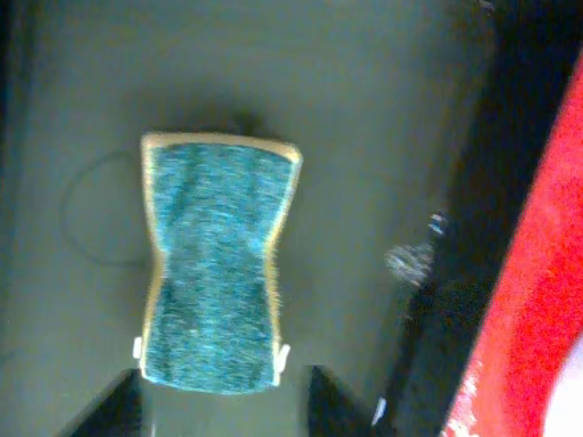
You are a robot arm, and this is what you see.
how far do I still have to push forward to be even with the sponge
2.7 inches
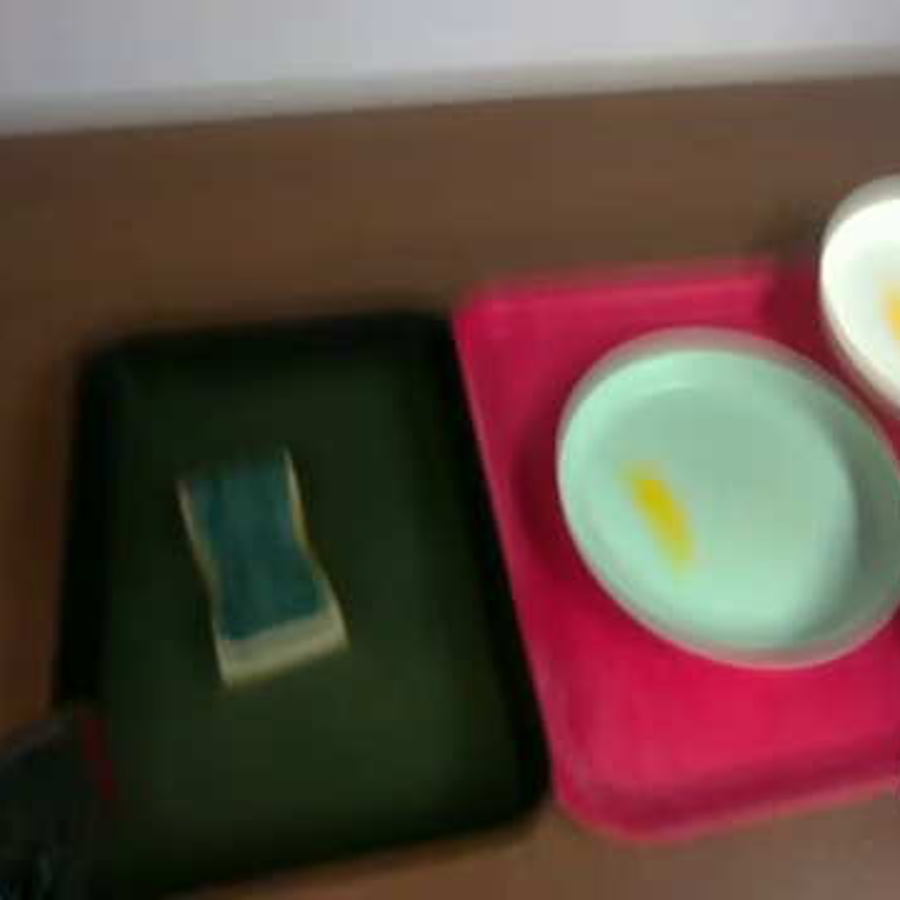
how far do I still have to push forward to be even with the red tray @ (703, 746)
7.9 inches
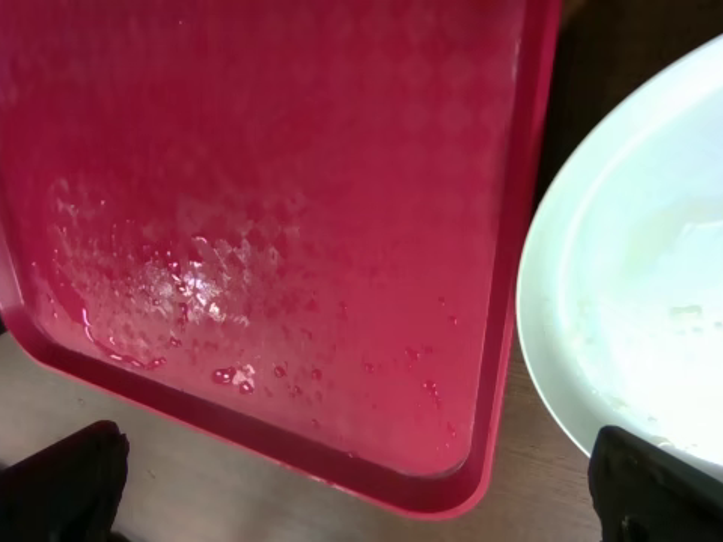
how far do I still have to push forward to be even with the red tray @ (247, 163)
7.4 inches
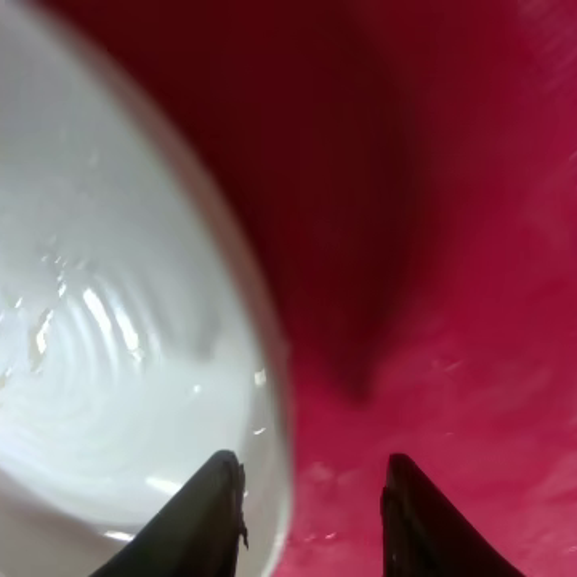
how far do I still have to push forward to be even with the white plate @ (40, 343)
1.9 inches
